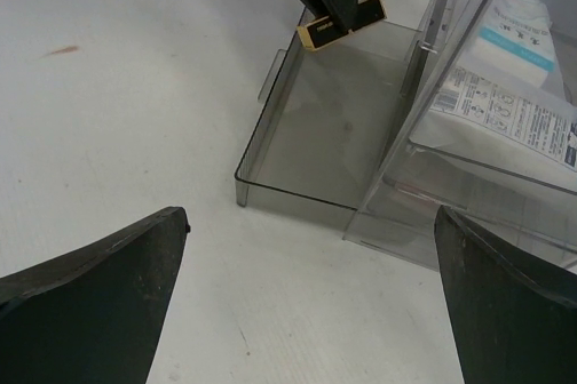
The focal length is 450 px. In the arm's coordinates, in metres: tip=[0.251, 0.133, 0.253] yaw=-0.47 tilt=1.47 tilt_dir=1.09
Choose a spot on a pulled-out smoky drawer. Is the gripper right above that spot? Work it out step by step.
Pulled-out smoky drawer: at (254, 142)
Going straight down, the gripper lands at: (259, 357)
Gap right in the picture: about -0.024 m
Gap up in the picture: about 0.190 m
Picture right, in the arm's axes = (cos(yaw), sin(yaw)) = (cos(-0.47), sin(-0.47)) = (0.892, -0.453)
Picture up, in the arm's axes = (-sin(yaw), cos(yaw)) = (0.453, 0.892)
Move = gap right * picture right + gap up * picture up = -0.024 * (0.892, -0.453) + 0.190 * (0.453, 0.892) = (0.065, 0.180) m
Target = tip + move = (0.251, 0.133) + (0.065, 0.180) = (0.316, 0.313) m
Length of the move = sqrt(0.065^2 + 0.180^2) = 0.191 m
Lined up (within 0.02 m)? 0.191 >= 0.02, so no
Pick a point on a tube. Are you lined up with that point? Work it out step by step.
Tube: at (325, 31)
Going straight down, the gripper lands at: (259, 357)
Gap right in the picture: about 0.027 m
Gap up in the picture: about 0.252 m
Picture right, in the arm's axes = (cos(yaw), sin(yaw)) = (cos(-0.47), sin(-0.47)) = (0.892, -0.453)
Picture up, in the arm's axes = (-sin(yaw), cos(yaw)) = (0.453, 0.892)
Move = gap right * picture right + gap up * picture up = 0.027 * (0.892, -0.453) + 0.252 * (0.453, 0.892) = (0.138, 0.213) m
Target = tip + move = (0.251, 0.133) + (0.138, 0.213) = (0.389, 0.346) m
Length of the move = sqrt(0.138^2 + 0.213^2) = 0.254 m
Lined up (within 0.02 m)? 0.254 >= 0.02, so no
